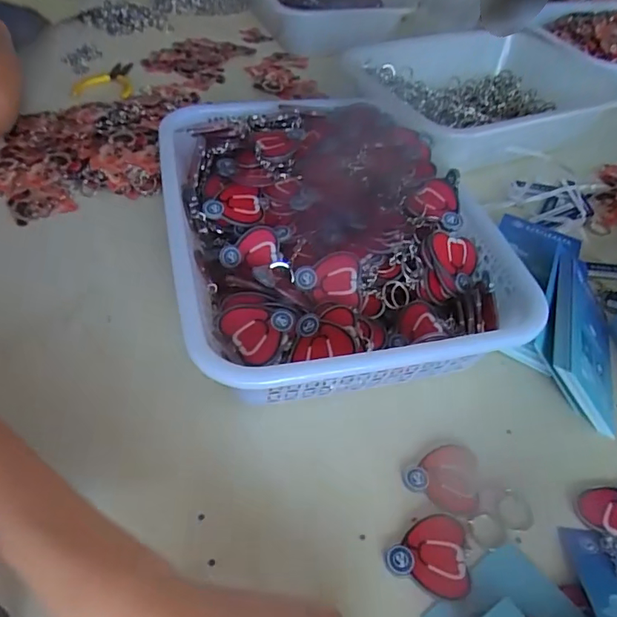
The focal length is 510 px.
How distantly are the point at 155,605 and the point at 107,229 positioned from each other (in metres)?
0.403

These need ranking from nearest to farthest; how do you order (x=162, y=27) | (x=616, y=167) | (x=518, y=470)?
(x=518, y=470) → (x=616, y=167) → (x=162, y=27)

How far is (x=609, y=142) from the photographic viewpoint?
2.499 ft

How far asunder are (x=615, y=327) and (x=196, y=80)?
2.132 ft

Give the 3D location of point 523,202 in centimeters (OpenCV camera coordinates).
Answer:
(25.2, -12.5, 60.3)

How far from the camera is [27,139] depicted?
24.46 inches

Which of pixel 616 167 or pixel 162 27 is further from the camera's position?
pixel 162 27

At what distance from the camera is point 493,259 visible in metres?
0.438

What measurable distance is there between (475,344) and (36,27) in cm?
84.1

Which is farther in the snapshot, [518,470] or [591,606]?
[518,470]

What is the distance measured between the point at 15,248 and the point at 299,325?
0.317 metres

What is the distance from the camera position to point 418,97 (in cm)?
69.9

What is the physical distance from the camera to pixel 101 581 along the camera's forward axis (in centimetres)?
22.5

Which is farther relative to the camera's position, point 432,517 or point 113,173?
point 113,173

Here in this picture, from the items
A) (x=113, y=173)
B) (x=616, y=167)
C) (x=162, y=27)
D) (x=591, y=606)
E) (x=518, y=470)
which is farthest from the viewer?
(x=162, y=27)

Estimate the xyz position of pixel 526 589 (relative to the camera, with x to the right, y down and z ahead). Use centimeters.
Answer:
(13.2, 17.1, 31.2)

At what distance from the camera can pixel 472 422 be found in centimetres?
40.0

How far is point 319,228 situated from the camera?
44.5cm

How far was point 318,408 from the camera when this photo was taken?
39.0cm

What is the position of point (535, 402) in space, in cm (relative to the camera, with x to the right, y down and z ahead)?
(18.6, 7.7, 42.1)

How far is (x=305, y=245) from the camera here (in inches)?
17.66

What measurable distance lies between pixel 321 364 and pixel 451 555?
0.482 ft

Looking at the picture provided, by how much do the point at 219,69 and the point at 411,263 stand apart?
54.3 cm
